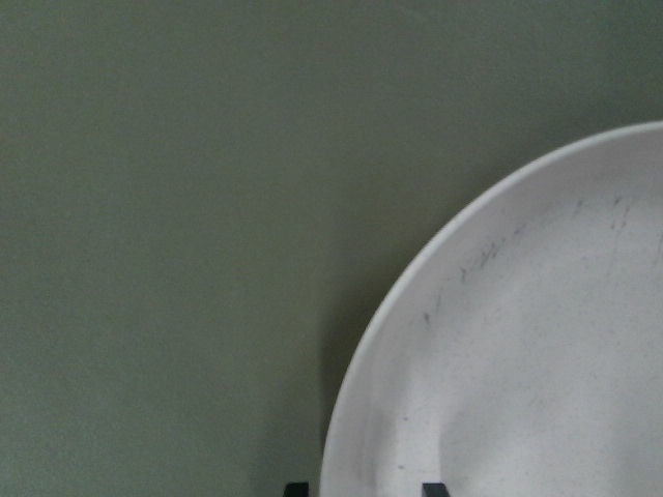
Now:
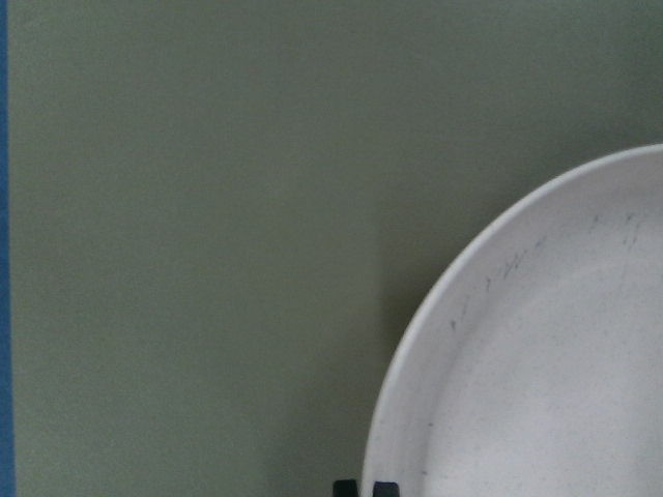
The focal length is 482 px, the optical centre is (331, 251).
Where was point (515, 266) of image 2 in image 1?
[493, 254]
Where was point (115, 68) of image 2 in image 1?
[43, 32]
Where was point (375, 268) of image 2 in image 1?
[342, 257]
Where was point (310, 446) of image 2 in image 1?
[273, 450]
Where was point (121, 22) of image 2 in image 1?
out of view
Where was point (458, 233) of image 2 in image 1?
[432, 218]
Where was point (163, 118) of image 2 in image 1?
[100, 89]
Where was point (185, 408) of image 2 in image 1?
[135, 412]
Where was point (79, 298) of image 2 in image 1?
[10, 294]
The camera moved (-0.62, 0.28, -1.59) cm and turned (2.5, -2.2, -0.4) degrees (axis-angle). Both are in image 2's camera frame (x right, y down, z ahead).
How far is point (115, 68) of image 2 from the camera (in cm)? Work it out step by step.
Same point in image 1: (43, 32)
Lens distortion: small
With the camera's turn undone = (43, 32) rotated by (-2.5, 2.2, 0.4) degrees = (74, 59)
Parallax in x = 74 - 115 = -41 px
Pixels from centre = 74 - 331 = -257 px
Depth = (focal length · move right - pixels from centre · move ahead) / parallax = (482 · (-0.62) - (-257) · (-1.59)) / (-41) = (-298.84 - 408.63) / (-41) = -707.47 / (-41) = 17.3 cm
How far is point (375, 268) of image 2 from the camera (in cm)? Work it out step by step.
Same point in image 1: (342, 257)
Lens distortion: small
With the camera's turn undone = (342, 257) rotated by (-2.5, 2.2, 0.4) degrees = (360, 278)
Parallax in x = 360 - 375 = -15 px
Pixels from centre = 360 - 331 = 29 px
Depth = (focal length · move right - pixels from centre · move ahead) / parallax = (482 · (-0.62) - 29 · (-1.59)) / (-15) = (-298.84 - (-46.11)) / (-15) = -252.73 / (-15) = 16.8 cm
